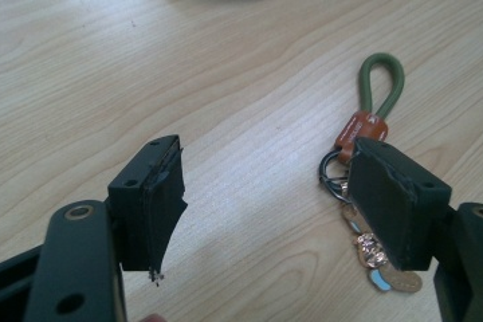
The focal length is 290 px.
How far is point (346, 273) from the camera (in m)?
0.159
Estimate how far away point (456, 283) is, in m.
0.066
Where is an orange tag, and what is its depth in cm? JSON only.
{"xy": [365, 125], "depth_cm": 18.7}
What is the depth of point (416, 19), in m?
0.248
